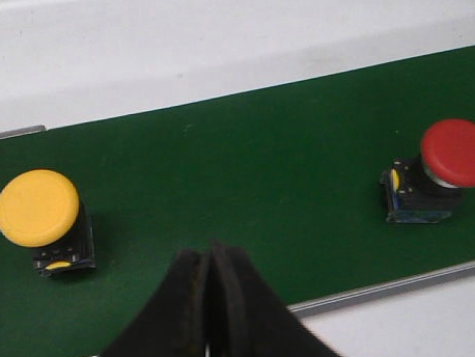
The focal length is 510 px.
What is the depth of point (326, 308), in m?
0.361
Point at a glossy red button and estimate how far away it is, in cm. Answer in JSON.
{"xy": [459, 152], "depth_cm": 26.8}
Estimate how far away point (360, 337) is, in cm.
35.7
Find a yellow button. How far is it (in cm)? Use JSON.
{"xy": [37, 203], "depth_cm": 25.6}
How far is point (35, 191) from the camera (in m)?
0.259
